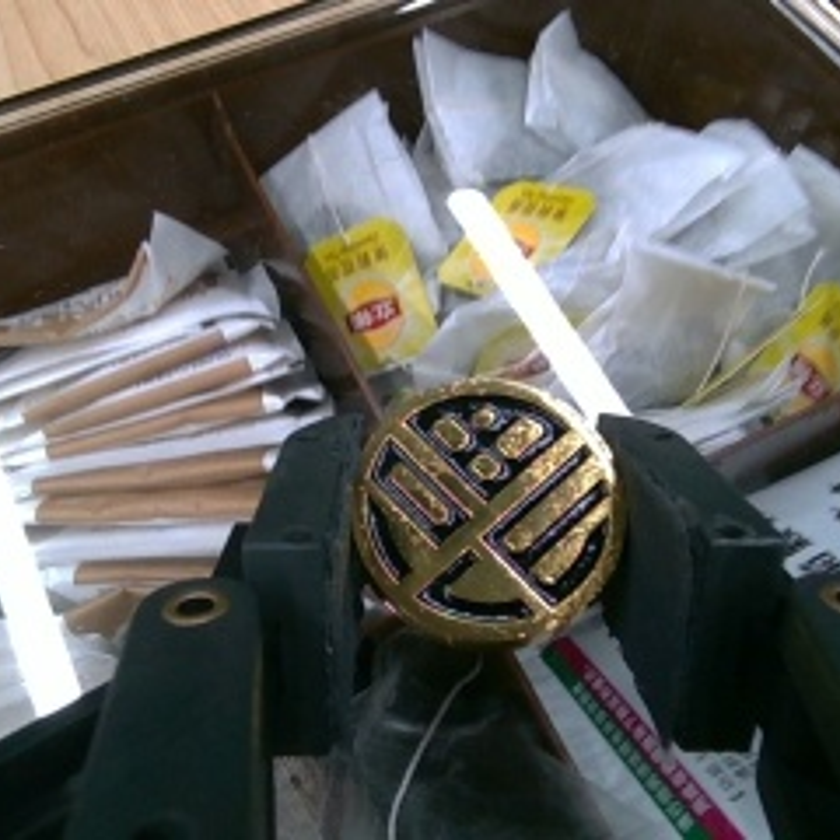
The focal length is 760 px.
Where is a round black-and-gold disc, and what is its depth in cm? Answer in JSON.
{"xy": [488, 526], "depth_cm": 8.5}
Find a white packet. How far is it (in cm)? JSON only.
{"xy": [586, 110], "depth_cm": 18.7}
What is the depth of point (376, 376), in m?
0.17
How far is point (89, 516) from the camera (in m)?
0.14
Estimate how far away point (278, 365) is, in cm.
16.0
